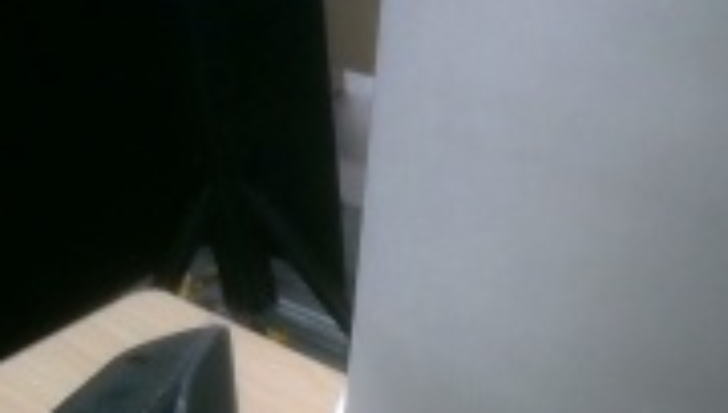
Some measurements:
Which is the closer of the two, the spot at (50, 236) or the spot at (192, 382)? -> the spot at (192, 382)
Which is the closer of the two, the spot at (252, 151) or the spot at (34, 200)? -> the spot at (34, 200)
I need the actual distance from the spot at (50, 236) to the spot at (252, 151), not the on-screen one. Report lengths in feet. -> 1.2 ft
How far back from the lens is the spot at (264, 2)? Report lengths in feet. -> 4.6 ft
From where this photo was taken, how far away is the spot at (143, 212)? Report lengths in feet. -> 4.8 ft
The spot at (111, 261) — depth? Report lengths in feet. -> 4.6 ft
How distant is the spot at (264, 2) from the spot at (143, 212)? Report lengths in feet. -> 1.2 ft
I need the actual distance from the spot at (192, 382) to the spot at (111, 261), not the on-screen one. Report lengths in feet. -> 4.5 ft
